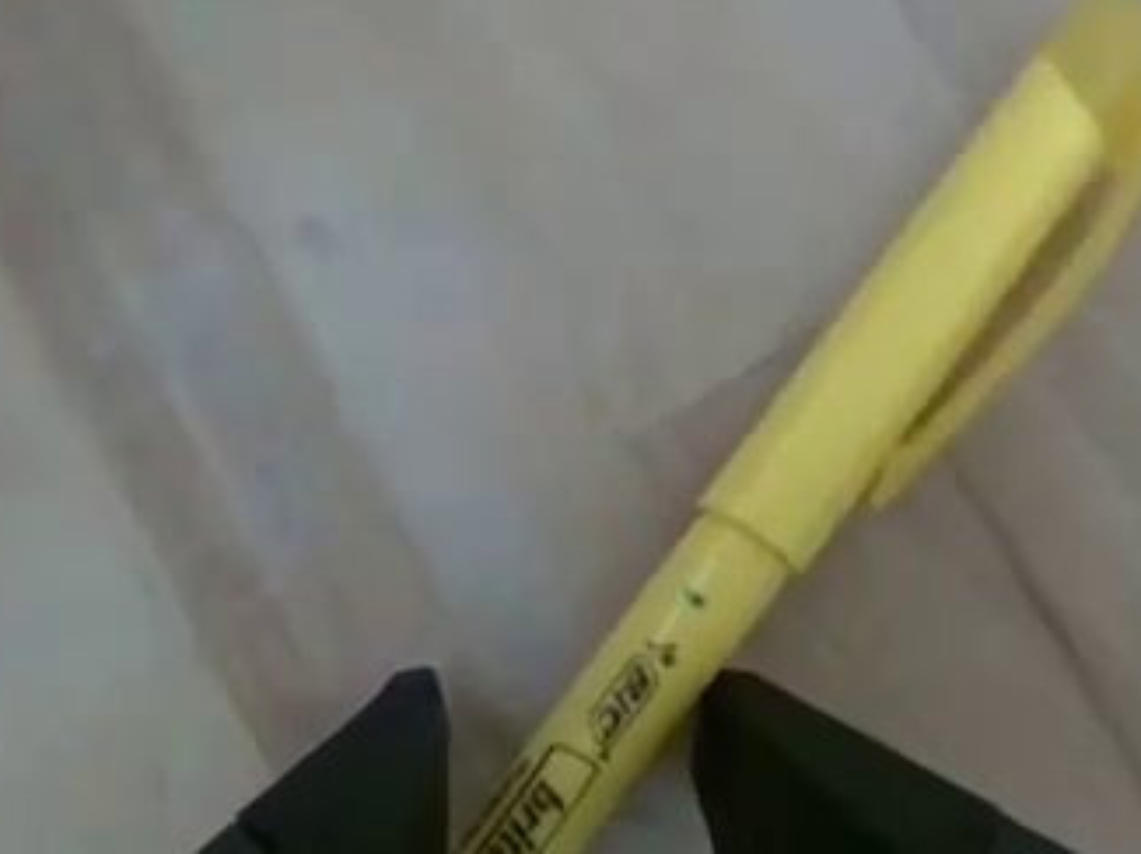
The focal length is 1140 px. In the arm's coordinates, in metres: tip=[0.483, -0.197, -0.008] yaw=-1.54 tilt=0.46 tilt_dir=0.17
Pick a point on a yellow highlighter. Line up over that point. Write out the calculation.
Yellow highlighter: at (838, 477)
Going straight down, the gripper lands at: (565, 713)
Error right in the picture ≈ 0.023 m
Error up in the picture ≈ 0.019 m
Picture right, in the arm's axes = (cos(yaw), sin(yaw)) = (cos(-1.54), sin(-1.54)) = (0.031, -1.000)
Picture up, in the arm's axes = (-sin(yaw), cos(yaw)) = (1.000, 0.031)
Move = error right * picture right + error up * picture up = 0.023 * (0.031, -1.000) + 0.019 * (1.000, 0.031) = (0.020, -0.022) m
Goal = tip + move = (0.483, -0.197) + (0.020, -0.022) = (0.503, -0.219) m
Distance to move = sqrt(0.020^2 + (-0.022)^2) = 0.030 m
Lined up to begin with (within 0.02 m)? 0.030 >= 0.02, so no
